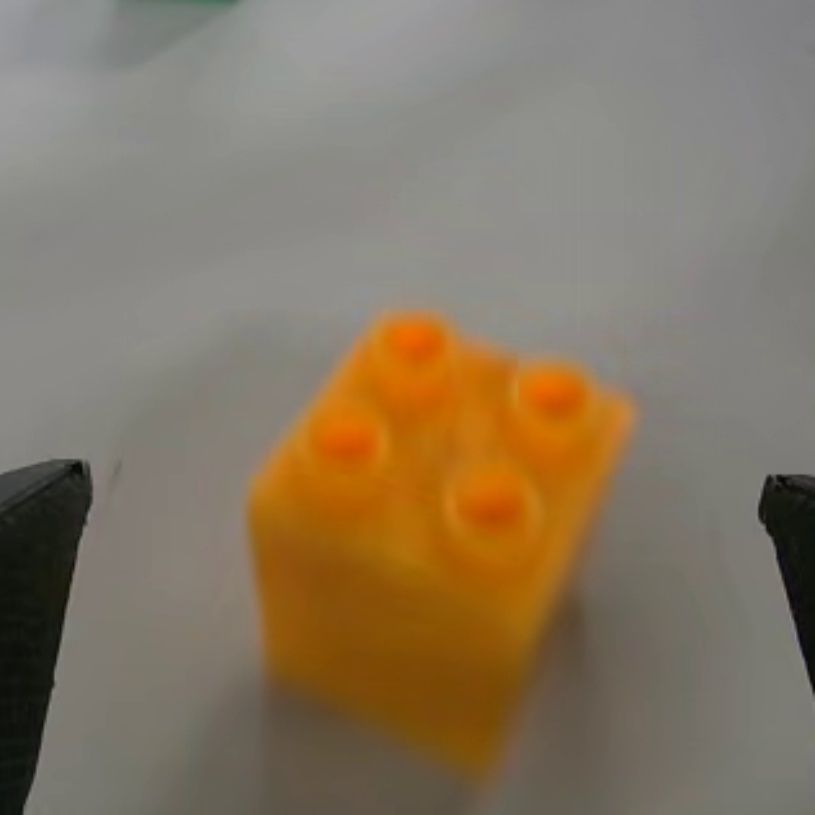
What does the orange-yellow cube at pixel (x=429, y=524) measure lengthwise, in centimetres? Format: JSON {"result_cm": 5.0}
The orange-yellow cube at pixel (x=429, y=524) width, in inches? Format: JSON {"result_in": 1.4}
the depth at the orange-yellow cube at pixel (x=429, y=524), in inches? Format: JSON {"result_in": 4.3}
